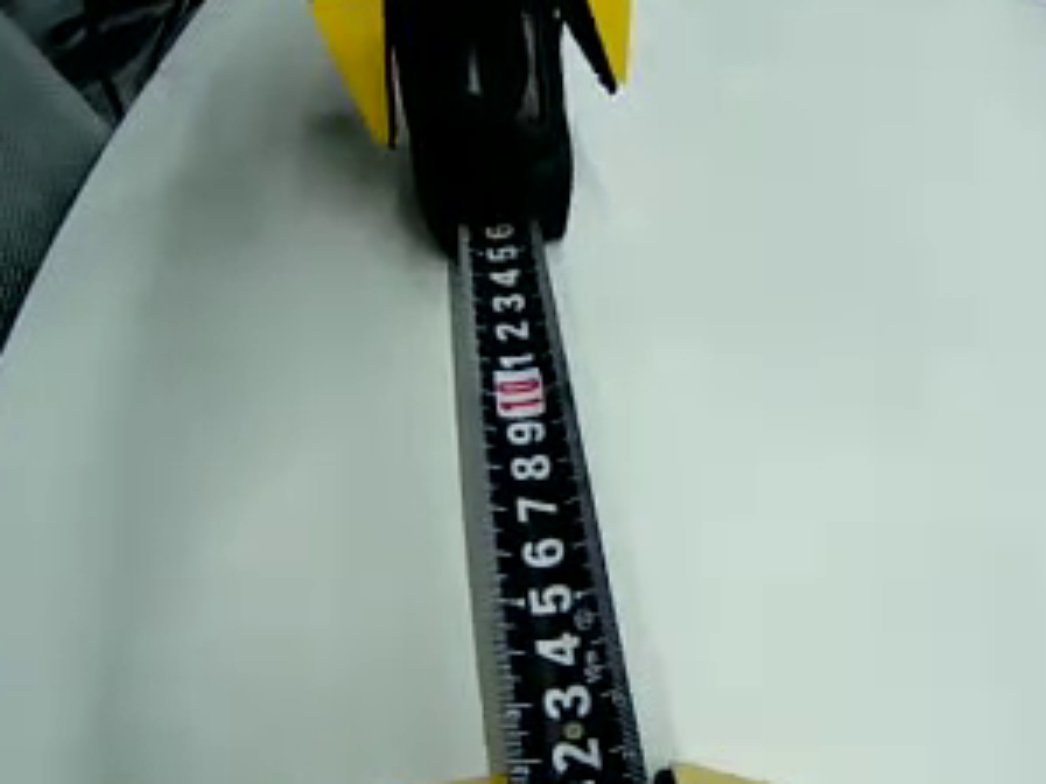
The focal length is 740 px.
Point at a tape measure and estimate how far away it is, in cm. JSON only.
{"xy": [564, 726], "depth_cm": 12.1}
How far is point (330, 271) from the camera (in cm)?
21.2
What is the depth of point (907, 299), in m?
0.192
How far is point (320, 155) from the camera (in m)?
0.253
